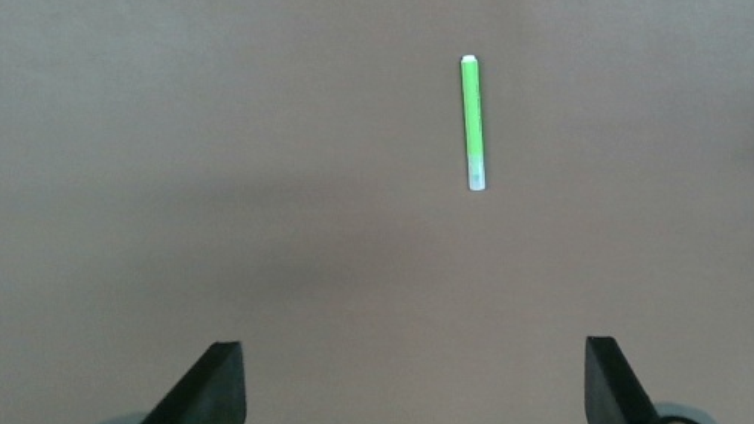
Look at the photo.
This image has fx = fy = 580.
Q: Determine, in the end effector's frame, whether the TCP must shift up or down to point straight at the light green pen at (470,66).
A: up
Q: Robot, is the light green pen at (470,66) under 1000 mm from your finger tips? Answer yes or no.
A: yes
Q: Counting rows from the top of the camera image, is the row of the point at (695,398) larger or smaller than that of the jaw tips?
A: larger
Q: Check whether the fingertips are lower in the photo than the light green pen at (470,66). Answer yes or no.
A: yes
